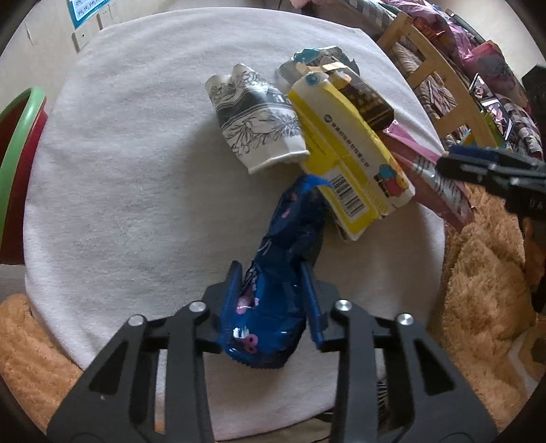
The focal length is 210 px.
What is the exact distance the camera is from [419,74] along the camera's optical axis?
0.35 meters

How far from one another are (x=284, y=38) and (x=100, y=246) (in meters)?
0.31

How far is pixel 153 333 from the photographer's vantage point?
0.06 m

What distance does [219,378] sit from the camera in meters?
0.11

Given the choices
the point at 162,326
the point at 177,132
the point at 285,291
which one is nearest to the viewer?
the point at 162,326

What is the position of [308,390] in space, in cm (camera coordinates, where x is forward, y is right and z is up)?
(11.7, 2.8, -13.5)

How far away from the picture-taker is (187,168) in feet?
0.46

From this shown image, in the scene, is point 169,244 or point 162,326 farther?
point 169,244

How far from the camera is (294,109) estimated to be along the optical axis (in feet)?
0.45

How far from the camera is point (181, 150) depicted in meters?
0.14

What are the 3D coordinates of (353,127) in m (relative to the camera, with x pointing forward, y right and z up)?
(0.122, 0.053, 0.057)

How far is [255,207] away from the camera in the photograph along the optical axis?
0.473 feet

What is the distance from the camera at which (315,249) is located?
0.12 metres

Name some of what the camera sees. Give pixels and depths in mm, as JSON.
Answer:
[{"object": "brown box", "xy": [369, 99], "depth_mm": 134}, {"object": "yellow carton", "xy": [347, 153], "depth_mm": 129}, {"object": "torn blue-and-silver wrapper", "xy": [314, 56], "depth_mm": 161}, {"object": "crumpled blue snack wrapper", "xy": [283, 272], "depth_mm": 105}, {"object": "white cloth-covered table", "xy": [136, 187], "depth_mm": 126}]

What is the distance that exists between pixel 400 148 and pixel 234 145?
12.9 centimetres

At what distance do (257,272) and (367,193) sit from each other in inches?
3.40

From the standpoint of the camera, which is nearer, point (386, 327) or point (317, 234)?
point (386, 327)

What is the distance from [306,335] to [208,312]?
8.8 cm
